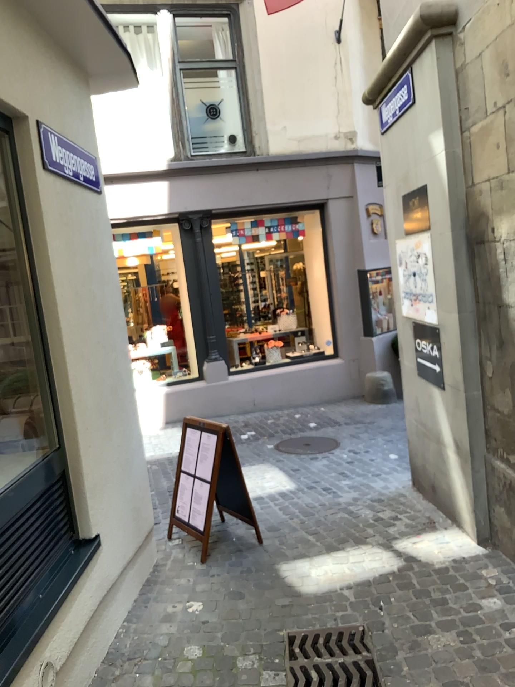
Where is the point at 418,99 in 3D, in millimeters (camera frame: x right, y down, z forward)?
(957, -1448, 3445)

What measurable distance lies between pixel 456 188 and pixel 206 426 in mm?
2176

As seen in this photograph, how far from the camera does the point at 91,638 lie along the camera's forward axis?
248 centimetres

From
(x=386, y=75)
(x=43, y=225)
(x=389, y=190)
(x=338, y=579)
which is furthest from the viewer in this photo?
(x=389, y=190)

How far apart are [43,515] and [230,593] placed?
4.15 feet

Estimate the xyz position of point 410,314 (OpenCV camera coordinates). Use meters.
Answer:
(1.05, -0.19, 3.99)

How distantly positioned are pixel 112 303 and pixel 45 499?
132 cm

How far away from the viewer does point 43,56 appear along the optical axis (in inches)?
106

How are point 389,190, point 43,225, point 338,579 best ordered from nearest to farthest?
point 43,225 < point 338,579 < point 389,190

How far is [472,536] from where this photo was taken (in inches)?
137

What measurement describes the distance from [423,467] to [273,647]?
208 cm

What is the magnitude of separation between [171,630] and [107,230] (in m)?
2.24

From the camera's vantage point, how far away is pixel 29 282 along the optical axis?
8.30ft

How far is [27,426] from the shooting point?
266 centimetres

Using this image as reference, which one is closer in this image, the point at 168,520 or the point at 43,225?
the point at 43,225

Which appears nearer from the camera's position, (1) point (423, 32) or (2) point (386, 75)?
(1) point (423, 32)

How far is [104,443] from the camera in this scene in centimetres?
296

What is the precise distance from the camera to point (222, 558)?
3566mm

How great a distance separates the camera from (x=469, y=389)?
3.34 meters

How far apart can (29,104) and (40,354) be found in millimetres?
1093

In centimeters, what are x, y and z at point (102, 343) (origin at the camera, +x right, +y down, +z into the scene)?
(-85, 1, 314)

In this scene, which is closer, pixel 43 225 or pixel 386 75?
pixel 43 225

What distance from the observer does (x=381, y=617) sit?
2746 millimetres
